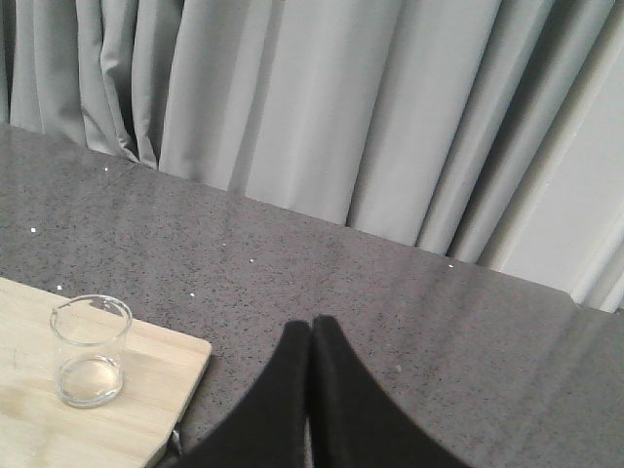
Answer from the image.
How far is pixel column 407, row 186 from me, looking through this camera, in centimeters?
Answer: Looks like 69.0 cm.
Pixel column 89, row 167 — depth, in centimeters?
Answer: That's 66.2 cm.
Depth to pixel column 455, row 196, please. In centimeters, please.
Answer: The depth is 68.9 cm.
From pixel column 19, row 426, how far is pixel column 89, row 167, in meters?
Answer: Around 0.433 m, point to point.
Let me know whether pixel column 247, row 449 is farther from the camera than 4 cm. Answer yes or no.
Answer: yes
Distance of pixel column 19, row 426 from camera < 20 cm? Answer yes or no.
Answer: no
